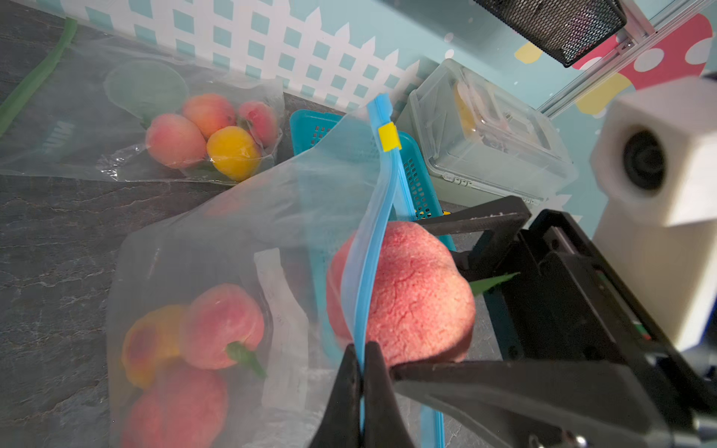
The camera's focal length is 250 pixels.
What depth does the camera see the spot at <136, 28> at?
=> 0.441 meters
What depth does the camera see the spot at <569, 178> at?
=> 0.621 meters
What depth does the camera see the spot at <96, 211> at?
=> 0.308 meters
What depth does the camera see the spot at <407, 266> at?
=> 0.112 meters
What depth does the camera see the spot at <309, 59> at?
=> 0.536 meters
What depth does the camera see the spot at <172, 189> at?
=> 0.361 meters
